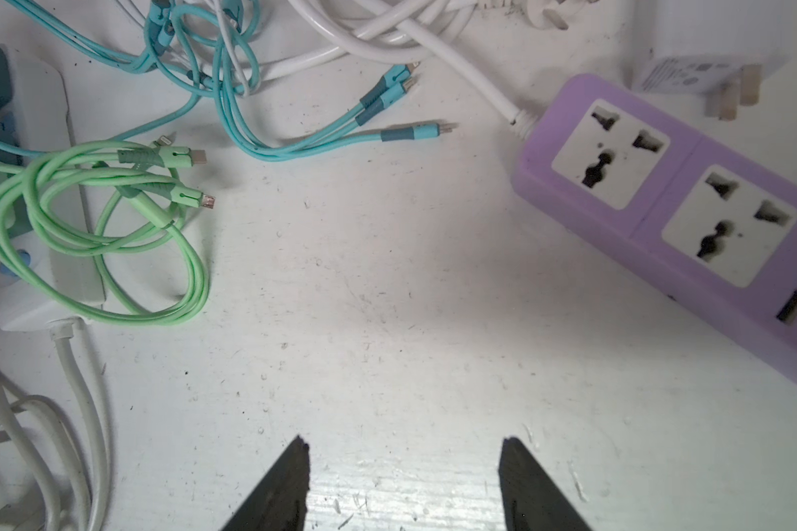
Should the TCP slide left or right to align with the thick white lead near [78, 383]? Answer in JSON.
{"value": "left"}
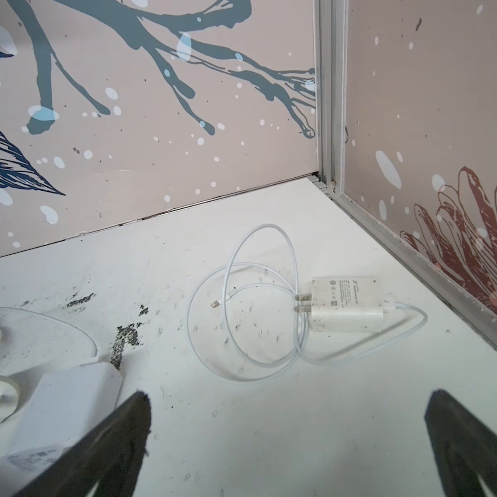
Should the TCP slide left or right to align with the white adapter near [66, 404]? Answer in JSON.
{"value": "left"}
